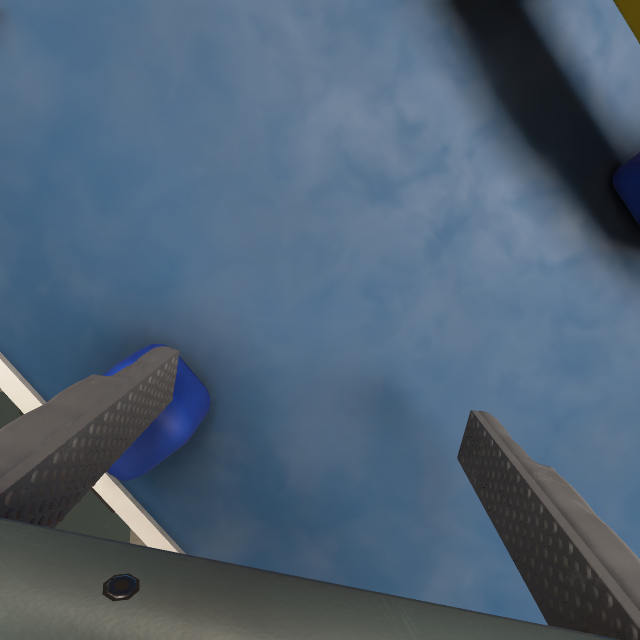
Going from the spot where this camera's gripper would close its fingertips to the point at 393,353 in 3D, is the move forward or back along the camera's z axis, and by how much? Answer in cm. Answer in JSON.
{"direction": "forward", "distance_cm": 5.5}

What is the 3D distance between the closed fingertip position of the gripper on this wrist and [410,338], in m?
0.078

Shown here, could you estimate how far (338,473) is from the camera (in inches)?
10.74

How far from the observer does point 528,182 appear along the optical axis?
24.2cm

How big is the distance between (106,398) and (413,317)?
165 mm

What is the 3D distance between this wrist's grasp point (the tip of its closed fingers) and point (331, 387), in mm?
59

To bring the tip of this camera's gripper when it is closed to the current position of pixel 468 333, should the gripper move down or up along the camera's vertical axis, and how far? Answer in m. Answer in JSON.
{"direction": "up", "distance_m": 0.030}

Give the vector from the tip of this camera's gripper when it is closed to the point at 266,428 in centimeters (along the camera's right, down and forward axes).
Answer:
(-3.1, 2.5, 6.4)

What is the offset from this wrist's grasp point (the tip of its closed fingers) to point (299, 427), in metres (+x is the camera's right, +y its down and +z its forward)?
(-0.012, 0.025, 0.063)

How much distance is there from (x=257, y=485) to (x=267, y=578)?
215 mm

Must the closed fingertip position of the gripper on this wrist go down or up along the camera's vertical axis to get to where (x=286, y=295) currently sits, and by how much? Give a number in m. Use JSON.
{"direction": "up", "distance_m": 0.051}

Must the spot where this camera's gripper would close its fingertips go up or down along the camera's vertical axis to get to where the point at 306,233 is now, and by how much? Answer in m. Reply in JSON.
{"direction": "up", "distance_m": 0.084}

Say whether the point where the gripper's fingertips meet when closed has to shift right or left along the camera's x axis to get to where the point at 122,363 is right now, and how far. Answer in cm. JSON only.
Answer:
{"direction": "left", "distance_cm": 9.2}

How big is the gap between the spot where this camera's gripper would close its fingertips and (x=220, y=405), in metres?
0.085

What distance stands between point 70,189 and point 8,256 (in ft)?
0.168

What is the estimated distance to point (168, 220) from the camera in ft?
0.814

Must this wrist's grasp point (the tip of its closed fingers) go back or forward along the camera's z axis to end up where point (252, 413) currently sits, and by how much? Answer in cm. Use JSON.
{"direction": "forward", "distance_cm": 6.2}

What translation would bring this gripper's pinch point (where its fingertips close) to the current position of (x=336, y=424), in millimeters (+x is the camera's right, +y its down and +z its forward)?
(9, 23, 63)

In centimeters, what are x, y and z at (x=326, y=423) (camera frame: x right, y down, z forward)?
(0.4, 6.0, 26.7)

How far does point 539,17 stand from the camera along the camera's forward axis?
0.750 feet
